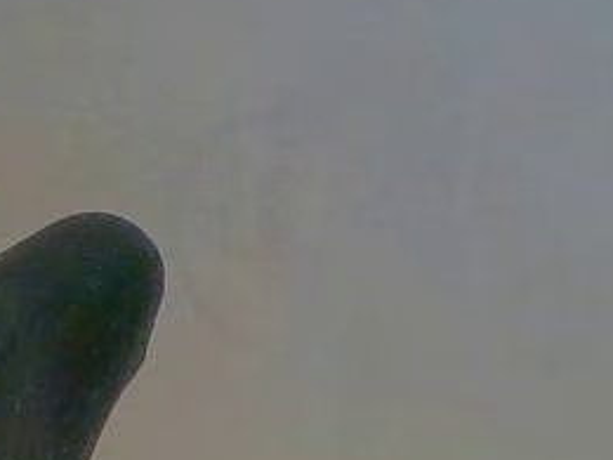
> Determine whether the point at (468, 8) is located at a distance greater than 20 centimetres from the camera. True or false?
true
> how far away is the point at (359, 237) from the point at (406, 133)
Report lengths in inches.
2.6 inches
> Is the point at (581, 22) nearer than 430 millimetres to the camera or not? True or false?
true
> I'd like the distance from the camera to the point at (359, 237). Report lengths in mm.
406 millimetres
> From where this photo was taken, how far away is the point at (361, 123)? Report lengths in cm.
35.8 centimetres
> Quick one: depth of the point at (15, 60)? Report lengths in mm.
373 millimetres
